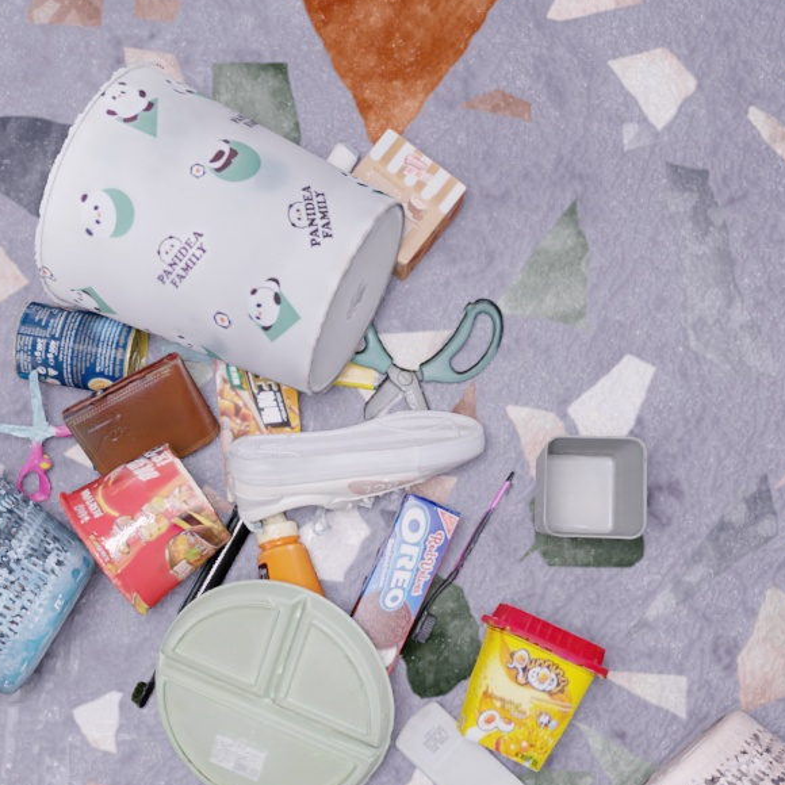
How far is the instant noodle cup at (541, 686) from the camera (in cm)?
112.4
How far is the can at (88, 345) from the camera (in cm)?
117.1
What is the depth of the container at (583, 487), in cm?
113.9
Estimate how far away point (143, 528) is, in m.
1.08
